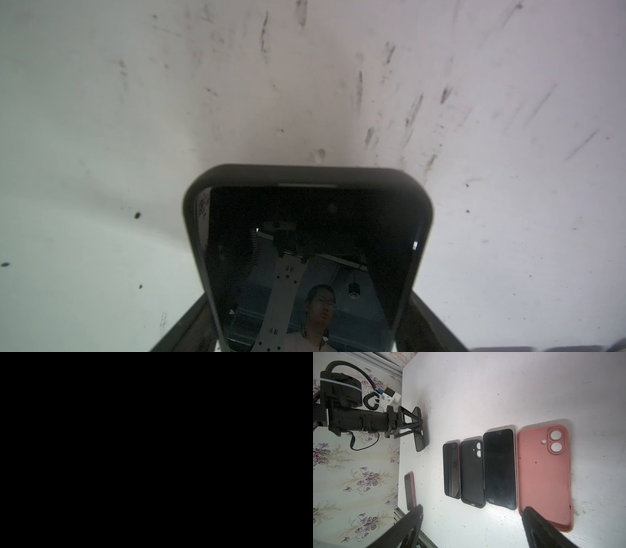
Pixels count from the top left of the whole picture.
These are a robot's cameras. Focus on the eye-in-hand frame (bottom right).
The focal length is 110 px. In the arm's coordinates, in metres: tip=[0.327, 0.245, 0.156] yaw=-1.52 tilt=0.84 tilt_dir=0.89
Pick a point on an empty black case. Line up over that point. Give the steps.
Empty black case: at (472, 470)
Where the gripper would land: (520, 480)
Offset right in the picture ≈ -0.112 m
Offset up in the picture ≈ 0.009 m
Picture right, in the arm's axes = (cos(yaw), sin(yaw)) = (cos(-1.52), sin(-1.52)) = (0.051, -0.999)
Picture up, in the arm's axes = (-sin(yaw), cos(yaw)) = (0.999, 0.051)
Move = offset right × picture right + offset up × picture up = -0.112 × (0.051, -0.999) + 0.009 × (0.999, 0.051) = (0.003, 0.112) m
Target = tip + move = (0.327, 0.245) + (0.003, 0.112) = (0.330, 0.357) m
Length of the move = √(0.003² + 0.112²) = 0.112 m
Lined up already (within 0.02 m)? 0.112 ≥ 0.02, so no
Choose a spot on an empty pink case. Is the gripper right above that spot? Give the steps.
Empty pink case: at (543, 470)
Where the gripper would land: (520, 480)
Offset right in the picture ≈ 0.038 m
Offset up in the picture ≈ 0.020 m
Picture right, in the arm's axes = (cos(yaw), sin(yaw)) = (cos(-1.52), sin(-1.52)) = (0.051, -0.999)
Picture up, in the arm's axes = (-sin(yaw), cos(yaw)) = (0.999, 0.051)
Move = offset right × picture right + offset up × picture up = 0.038 × (0.051, -0.999) + 0.020 × (0.999, 0.051) = (0.022, -0.037) m
Target = tip + move = (0.327, 0.245) + (0.022, -0.037) = (0.349, 0.208) m
Length of the move = √(0.022² + (-0.037)²) = 0.043 m
Lined up (within 0.02 m)? 0.043 ≥ 0.02, so no
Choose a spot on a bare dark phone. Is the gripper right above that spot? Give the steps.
Bare dark phone: at (451, 469)
Where the gripper would land: (520, 480)
Offset right in the picture ≈ -0.187 m
Offset up in the picture ≈ 0.007 m
Picture right, in the arm's axes = (cos(yaw), sin(yaw)) = (cos(-1.52), sin(-1.52)) = (0.051, -0.999)
Picture up, in the arm's axes = (-sin(yaw), cos(yaw)) = (0.999, 0.051)
Move = offset right × picture right + offset up × picture up = -0.187 × (0.051, -0.999) + 0.007 × (0.999, 0.051) = (-0.003, 0.187) m
Target = tip + move = (0.327, 0.245) + (-0.003, 0.187) = (0.324, 0.432) m
Length of the move = √((-0.003)² + 0.187²) = 0.187 m
Lined up (within 0.02 m)? 0.187 ≥ 0.02, so no
